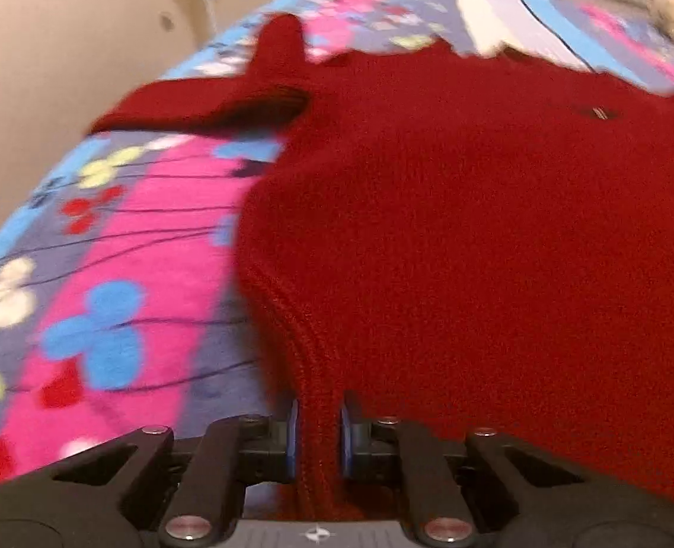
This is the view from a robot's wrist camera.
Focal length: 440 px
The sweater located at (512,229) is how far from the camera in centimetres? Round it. 21
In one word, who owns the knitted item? Unknown
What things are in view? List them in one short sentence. A red knit garment, a colorful flower-patterned cloth, a beige surface and a dark gripper are in view.
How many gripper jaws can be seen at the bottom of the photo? There are two gripper jaws.
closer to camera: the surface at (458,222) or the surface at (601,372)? surface at (601,372)
